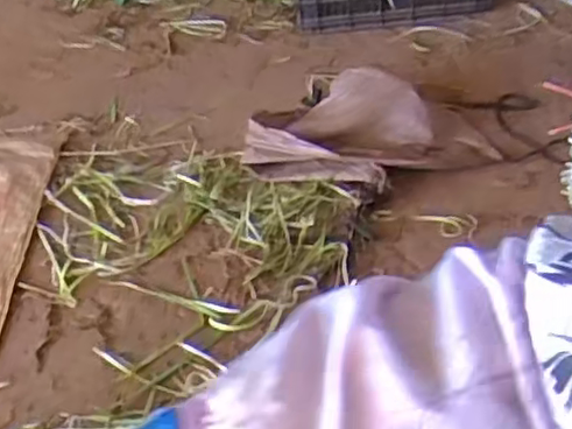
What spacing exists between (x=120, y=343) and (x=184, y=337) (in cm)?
9.6

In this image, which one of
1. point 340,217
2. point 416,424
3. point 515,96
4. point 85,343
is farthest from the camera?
point 515,96

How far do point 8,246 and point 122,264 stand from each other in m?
0.211

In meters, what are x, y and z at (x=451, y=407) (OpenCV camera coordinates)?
(0.076, 0.088, 0.330)

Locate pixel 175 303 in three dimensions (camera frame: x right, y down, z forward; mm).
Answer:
(-171, 139, 1144)

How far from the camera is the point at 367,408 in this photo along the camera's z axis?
0.333 meters

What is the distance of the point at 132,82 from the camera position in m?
1.697

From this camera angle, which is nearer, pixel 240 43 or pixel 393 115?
pixel 393 115

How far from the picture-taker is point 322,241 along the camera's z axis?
1213 mm

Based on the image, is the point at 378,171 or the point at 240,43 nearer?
the point at 378,171

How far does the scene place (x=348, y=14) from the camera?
1.785 m

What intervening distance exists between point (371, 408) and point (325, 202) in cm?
95.6

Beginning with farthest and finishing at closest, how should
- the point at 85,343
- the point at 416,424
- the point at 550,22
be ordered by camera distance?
1. the point at 550,22
2. the point at 85,343
3. the point at 416,424

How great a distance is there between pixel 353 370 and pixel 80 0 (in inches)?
71.91

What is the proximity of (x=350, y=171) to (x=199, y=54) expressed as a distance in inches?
25.77

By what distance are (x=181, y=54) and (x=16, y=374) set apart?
0.942 meters

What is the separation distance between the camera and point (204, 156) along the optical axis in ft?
4.687

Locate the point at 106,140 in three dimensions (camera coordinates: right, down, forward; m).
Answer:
(-0.363, -0.150, 1.504)

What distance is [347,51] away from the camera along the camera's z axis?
171.3cm

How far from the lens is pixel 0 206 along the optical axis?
4.413 ft

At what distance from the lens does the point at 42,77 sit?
5.647 feet

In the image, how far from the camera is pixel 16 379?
1060mm

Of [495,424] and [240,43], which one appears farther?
[240,43]
